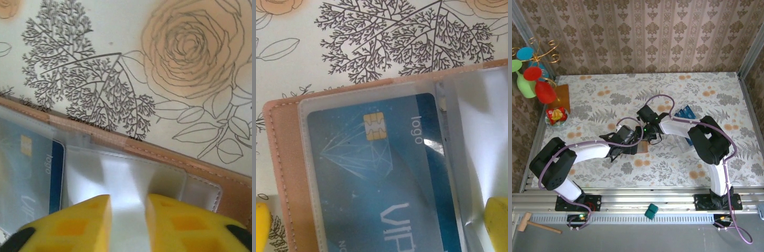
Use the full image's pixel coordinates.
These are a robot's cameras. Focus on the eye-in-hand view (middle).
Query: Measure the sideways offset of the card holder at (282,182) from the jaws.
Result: 4.4 cm to the left
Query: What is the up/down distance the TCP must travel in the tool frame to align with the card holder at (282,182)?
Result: 0.7 cm up
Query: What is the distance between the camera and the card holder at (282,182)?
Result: 9.9 cm
